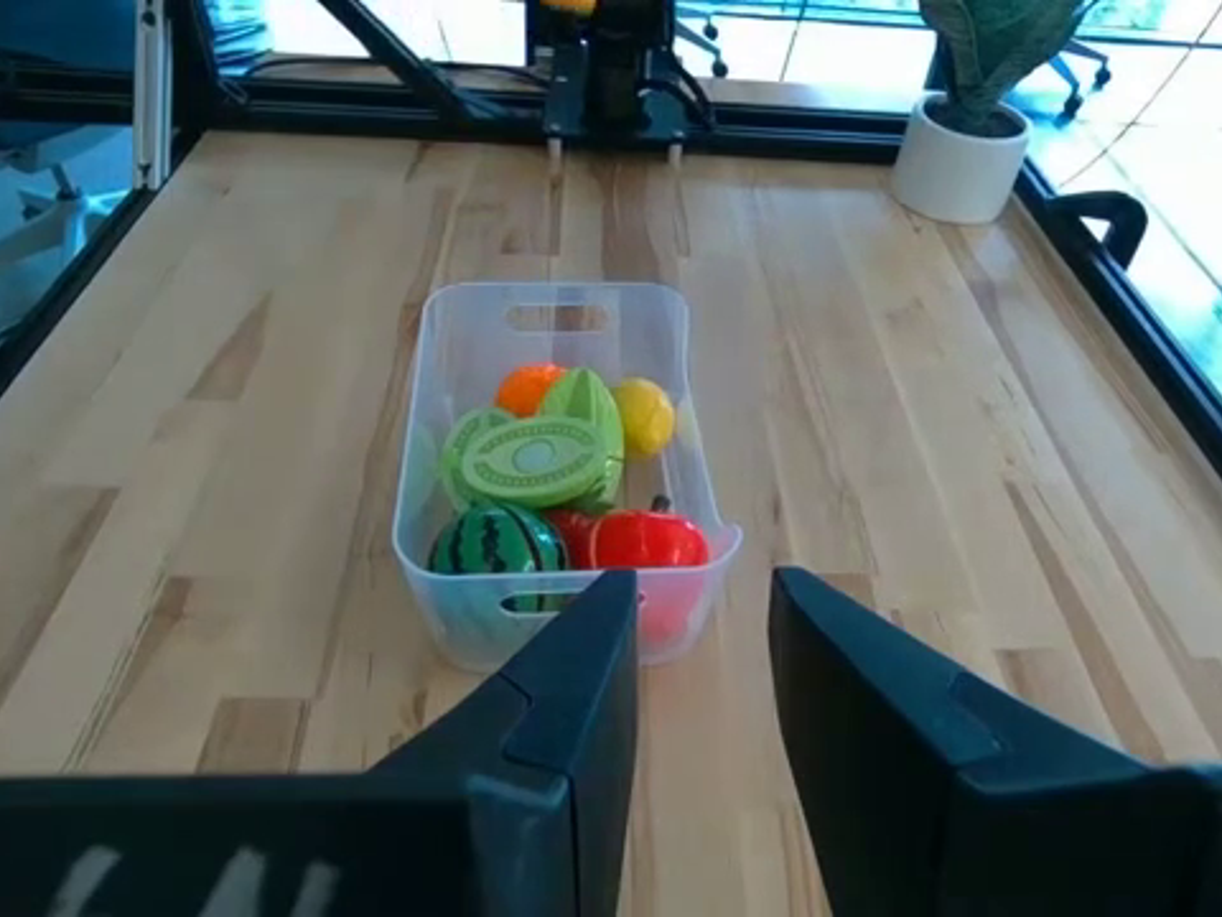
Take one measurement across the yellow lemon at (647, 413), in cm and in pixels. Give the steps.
Real size ≈ 4.0 cm
Edges: (639, 377), (656, 454)
Apparent size = sqrt((656 - 639)^2 + (454 - 377)^2) = 79 px
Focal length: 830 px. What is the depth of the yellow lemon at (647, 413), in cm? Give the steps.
Distance = focal length * real size / apparent size = 830 * 4.0 / 79 = 42.0 cm
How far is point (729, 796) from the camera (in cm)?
33.9
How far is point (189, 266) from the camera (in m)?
0.55
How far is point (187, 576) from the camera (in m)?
0.38
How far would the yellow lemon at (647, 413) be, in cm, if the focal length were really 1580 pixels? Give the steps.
Distance = focal length * real size / apparent size = 1580 * 4.0 / 79 = 80.0 cm
